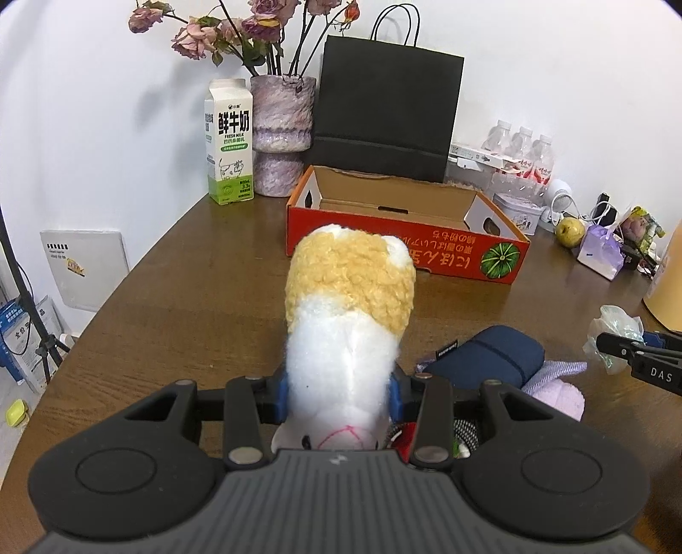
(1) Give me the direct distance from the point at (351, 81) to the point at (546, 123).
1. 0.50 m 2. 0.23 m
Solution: 1
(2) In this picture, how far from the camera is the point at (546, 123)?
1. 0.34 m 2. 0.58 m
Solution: 2
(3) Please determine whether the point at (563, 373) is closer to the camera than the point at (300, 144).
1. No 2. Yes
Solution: 2
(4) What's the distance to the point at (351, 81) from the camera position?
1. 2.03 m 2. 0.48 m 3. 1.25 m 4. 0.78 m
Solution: 2
